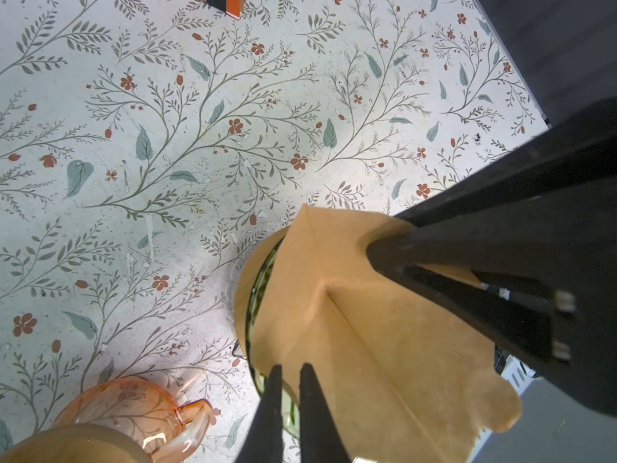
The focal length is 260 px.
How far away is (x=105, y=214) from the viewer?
0.729ft

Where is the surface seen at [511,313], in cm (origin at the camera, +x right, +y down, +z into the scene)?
(7.0, 2.7, 9.6)

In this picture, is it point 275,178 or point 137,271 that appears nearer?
point 137,271

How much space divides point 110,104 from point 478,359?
1.073 ft

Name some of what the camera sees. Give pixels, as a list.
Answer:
- green glass dripper (258,280)
- brown coffee filter (382,340)

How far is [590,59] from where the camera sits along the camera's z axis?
41.3cm

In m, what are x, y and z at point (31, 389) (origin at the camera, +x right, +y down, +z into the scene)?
(-0.223, 0.118, 0.193)

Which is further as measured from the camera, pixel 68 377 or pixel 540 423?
pixel 540 423

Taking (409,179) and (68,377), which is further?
(409,179)

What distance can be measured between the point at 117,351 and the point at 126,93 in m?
0.223

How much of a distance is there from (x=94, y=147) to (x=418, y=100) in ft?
1.219

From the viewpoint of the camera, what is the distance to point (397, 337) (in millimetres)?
132

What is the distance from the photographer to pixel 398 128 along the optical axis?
1.101 feet

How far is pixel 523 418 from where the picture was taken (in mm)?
347

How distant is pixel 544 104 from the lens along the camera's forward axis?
0.483 m

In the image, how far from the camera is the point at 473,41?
0.394 meters

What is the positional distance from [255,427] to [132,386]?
214 millimetres

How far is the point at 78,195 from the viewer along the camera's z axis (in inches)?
8.53
